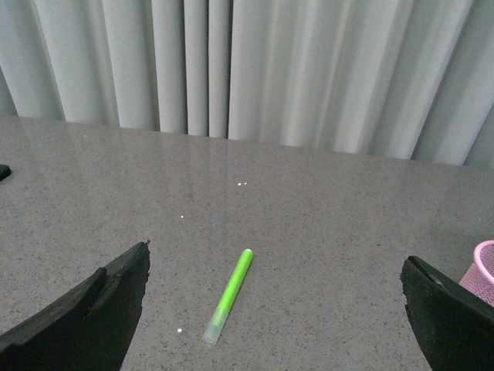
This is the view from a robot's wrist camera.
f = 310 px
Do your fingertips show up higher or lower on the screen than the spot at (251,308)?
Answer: higher
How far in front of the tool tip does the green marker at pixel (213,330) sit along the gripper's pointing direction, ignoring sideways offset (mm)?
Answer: about 127 mm
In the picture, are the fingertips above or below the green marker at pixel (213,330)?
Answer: above
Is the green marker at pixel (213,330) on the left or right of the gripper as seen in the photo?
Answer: left
